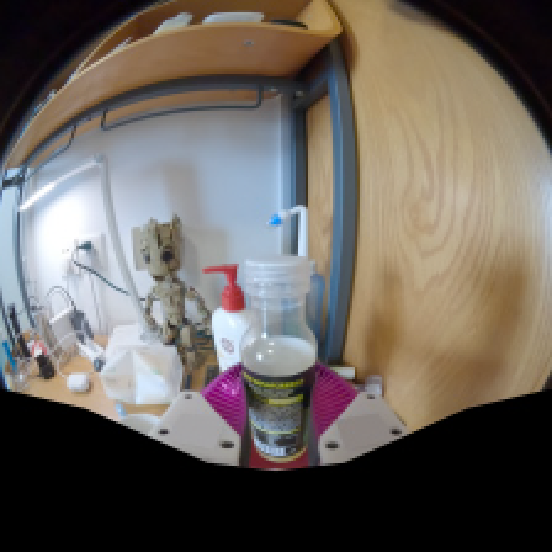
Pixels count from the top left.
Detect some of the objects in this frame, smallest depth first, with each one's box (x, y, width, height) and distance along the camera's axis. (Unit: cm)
white pump bottle: [202, 264, 49, 108]; 23.0 cm
white tissue pack: [99, 325, 83, 79]; 23.9 cm
clear wash bottle: [266, 205, 59, 138]; 34.4 cm
white power outlet: [76, 234, 30, 35]; 35.5 cm

